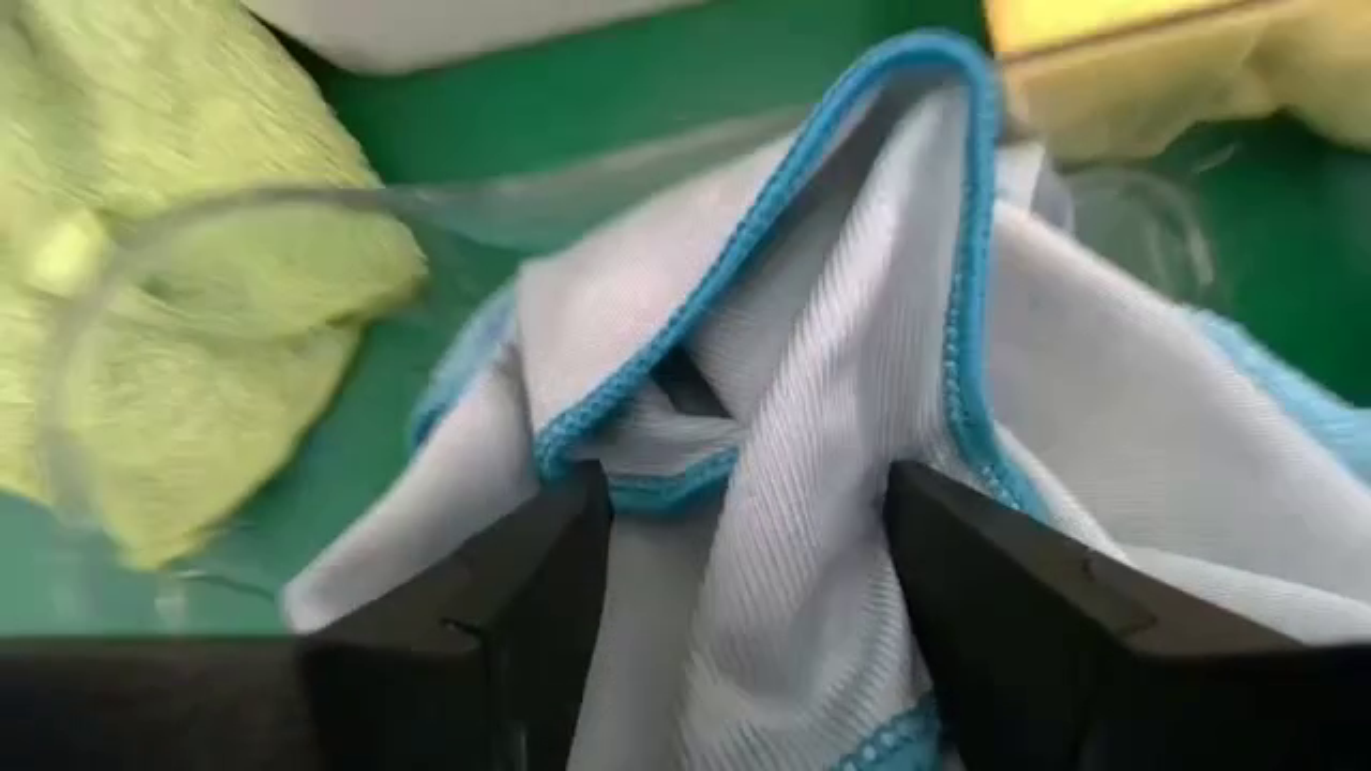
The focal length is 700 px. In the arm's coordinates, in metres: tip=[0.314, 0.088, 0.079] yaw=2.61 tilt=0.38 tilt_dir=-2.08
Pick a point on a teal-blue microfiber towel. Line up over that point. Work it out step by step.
Teal-blue microfiber towel: pixel (793, 429)
Going straight down, the gripper lands at: (756, 507)
Offset right in the picture ≈ 0.004 m
Offset up in the picture ≈ 0.013 m
Picture right, in the arm's axes = (cos(yaw), sin(yaw)) = (cos(2.61), sin(2.61)) = (-0.862, 0.507)
Picture up, in the arm's axes = (-sin(yaw), cos(yaw)) = (-0.507, -0.862)
Move = offset right × picture right + offset up × picture up = 0.004 × (-0.862, 0.507) + 0.013 × (-0.507, -0.862) = (-0.010, -0.009) m
Target = tip + move = (0.314, 0.088) + (-0.010, -0.009) = (0.304, 0.079) m
Length of the move = √((-0.010)² + (-0.009)²) = 0.013 m
Lined up to begin with (within 0.02 m)? 0.013 < 0.02, so yes
